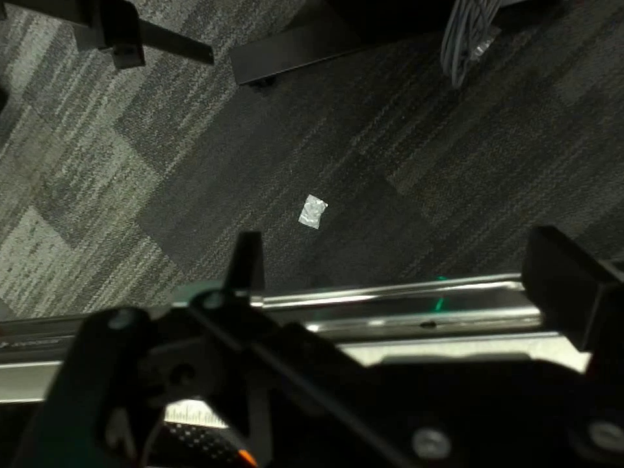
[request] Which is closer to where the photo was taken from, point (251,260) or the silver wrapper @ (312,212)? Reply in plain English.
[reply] Of point (251,260) and the silver wrapper @ (312,212), nearest the camera position is point (251,260).
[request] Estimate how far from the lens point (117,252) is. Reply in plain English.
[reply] By my estimate, point (117,252) is 128.4 centimetres from the camera.
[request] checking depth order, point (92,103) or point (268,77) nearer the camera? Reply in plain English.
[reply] Between point (268,77) and point (92,103), the nearer to the camera turns out to be point (268,77).
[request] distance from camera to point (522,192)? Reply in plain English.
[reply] The distance between the lens and point (522,192) is 89.4 centimetres.
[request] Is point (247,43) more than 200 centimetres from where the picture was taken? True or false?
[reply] False
